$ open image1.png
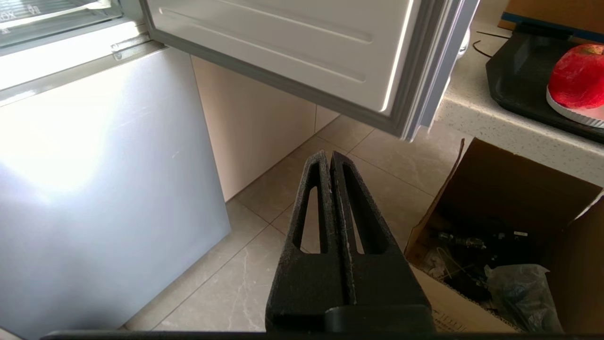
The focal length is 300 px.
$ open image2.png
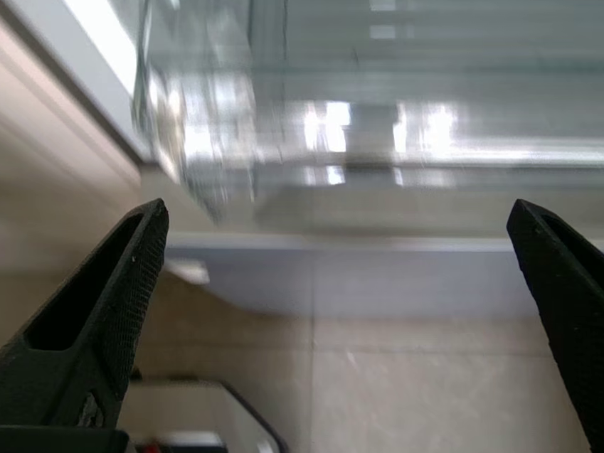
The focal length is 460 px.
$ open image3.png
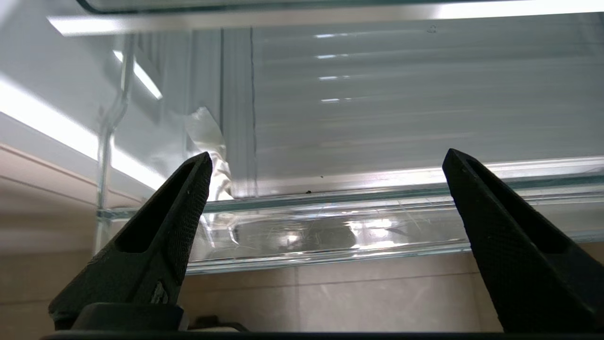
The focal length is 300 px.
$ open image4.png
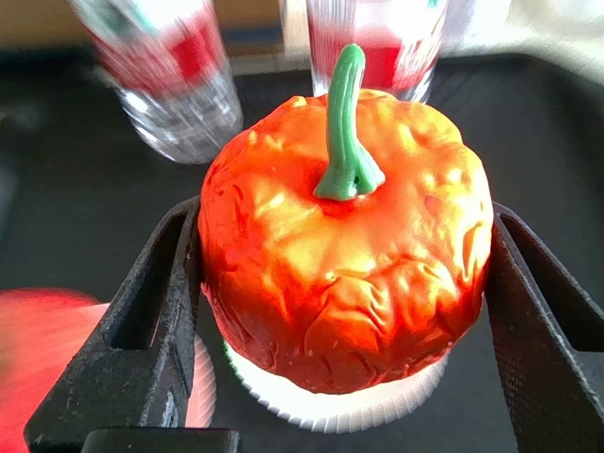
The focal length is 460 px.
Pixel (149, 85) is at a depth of 0.255 meters.
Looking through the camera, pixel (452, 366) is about 0.222 meters away.
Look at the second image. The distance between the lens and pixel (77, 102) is 0.357 meters.
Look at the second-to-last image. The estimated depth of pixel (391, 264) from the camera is 1.059 meters.
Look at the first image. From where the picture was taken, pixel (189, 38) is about 0.610 meters away.
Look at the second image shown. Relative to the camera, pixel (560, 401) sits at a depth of 1.027 meters.
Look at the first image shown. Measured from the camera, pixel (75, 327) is 0.795 meters away.
